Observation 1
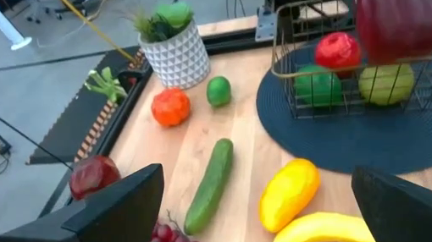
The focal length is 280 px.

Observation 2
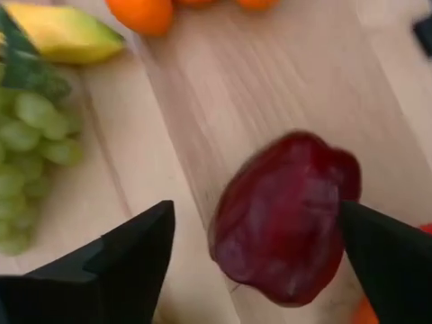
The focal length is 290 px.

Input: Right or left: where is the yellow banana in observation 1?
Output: right
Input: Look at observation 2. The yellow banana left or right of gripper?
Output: left
